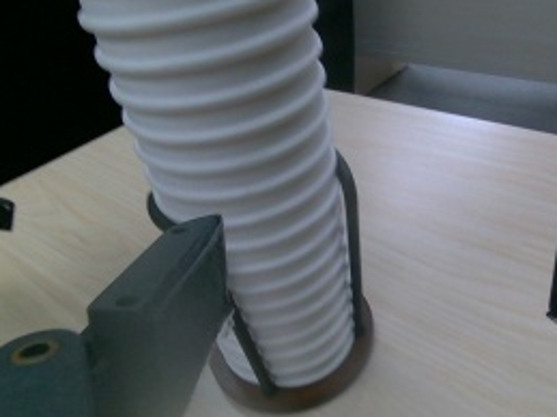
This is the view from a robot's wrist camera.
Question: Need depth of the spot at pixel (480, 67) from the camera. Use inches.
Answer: 61.9 in

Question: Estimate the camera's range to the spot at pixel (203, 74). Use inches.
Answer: 6.4 in

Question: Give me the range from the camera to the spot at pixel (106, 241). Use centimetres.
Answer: 44.1 cm

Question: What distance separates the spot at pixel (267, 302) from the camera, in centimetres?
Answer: 22.9 cm

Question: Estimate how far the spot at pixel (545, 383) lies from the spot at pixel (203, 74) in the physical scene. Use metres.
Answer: 0.239 m

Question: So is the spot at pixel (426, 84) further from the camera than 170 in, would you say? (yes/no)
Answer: no

